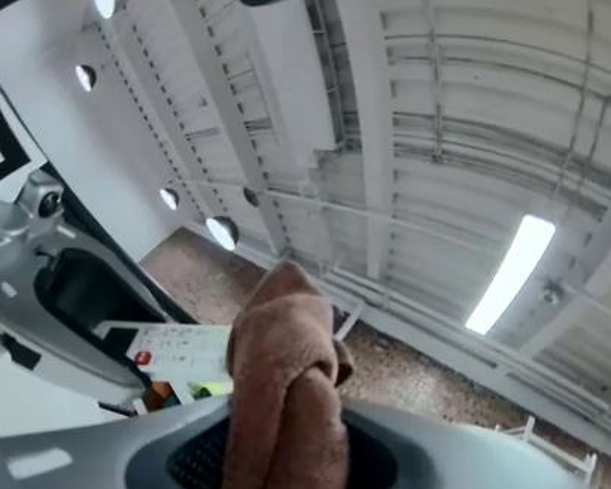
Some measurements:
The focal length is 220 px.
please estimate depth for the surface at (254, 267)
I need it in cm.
407.5
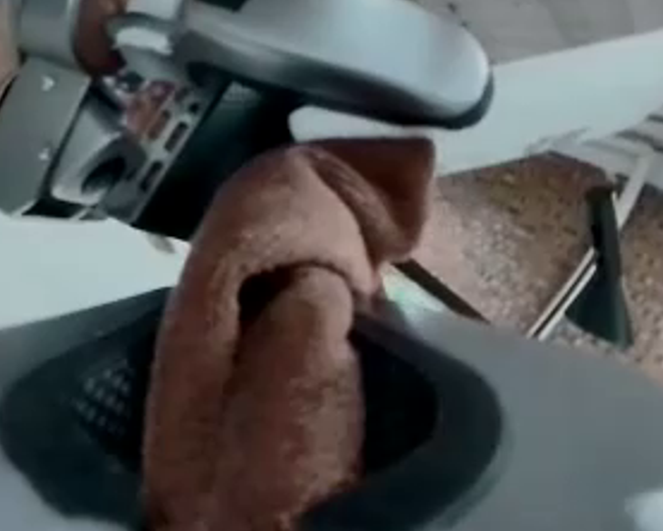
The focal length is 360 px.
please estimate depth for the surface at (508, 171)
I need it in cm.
300.4
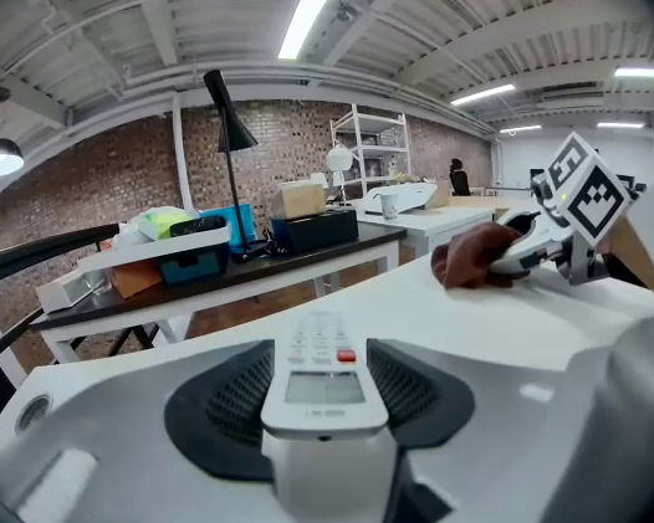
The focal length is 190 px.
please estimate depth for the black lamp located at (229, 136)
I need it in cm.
43.8
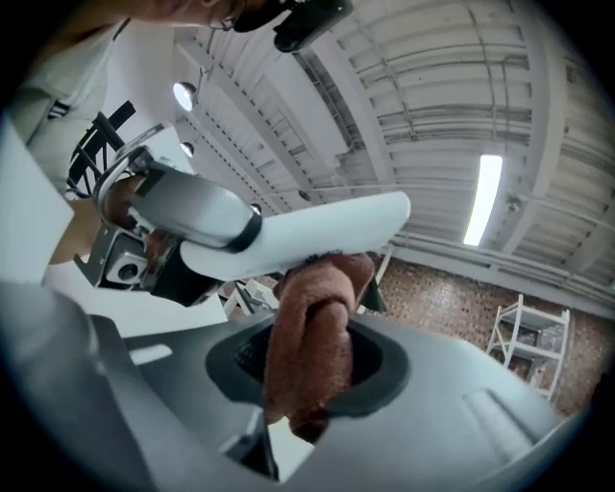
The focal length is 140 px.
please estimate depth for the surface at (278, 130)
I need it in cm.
233.4
